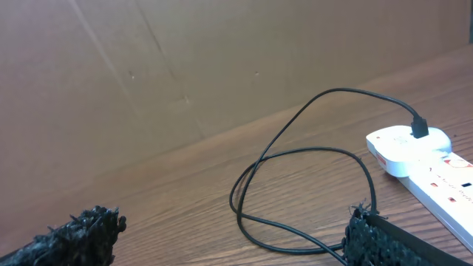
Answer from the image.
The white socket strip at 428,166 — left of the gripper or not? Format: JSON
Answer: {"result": false}
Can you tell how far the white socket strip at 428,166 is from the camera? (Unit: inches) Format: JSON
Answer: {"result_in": 10.5}
